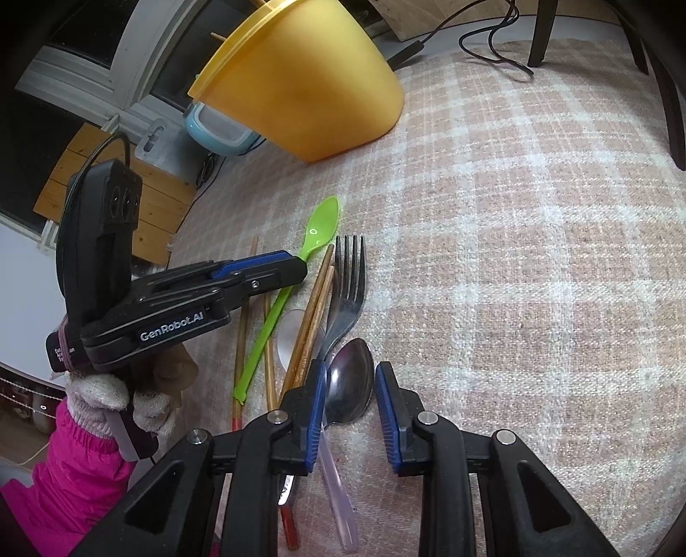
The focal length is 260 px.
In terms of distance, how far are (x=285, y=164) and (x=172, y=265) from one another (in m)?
0.391

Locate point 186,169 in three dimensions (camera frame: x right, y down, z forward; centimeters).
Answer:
(-44.3, -35.5, 57.3)

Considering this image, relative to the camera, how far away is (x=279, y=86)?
137 mm

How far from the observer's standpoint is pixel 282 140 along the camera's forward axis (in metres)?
0.205

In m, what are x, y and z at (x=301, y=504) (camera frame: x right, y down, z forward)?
(-0.029, 0.135, 0.131)

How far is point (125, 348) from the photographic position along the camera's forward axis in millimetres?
90

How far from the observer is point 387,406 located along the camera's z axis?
0.085 meters

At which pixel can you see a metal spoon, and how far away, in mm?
(350, 386), 131 mm

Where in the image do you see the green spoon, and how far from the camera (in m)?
[320, 223], 0.193 m

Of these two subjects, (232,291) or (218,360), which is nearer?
(232,291)

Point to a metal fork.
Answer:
(350, 279)

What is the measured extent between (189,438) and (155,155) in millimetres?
762

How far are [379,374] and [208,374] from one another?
0.712 feet

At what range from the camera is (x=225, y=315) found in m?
0.127

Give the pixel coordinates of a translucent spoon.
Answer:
(292,334)

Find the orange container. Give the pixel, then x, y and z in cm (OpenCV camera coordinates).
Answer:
(309,86), at (-2.5, -14.6, 13.8)

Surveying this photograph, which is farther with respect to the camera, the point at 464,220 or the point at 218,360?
the point at 218,360

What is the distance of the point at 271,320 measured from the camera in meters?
0.191

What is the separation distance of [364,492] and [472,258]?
5.26 inches

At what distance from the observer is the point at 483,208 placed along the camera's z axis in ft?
0.393

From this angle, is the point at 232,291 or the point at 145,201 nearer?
the point at 232,291

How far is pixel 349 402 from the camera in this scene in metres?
0.129
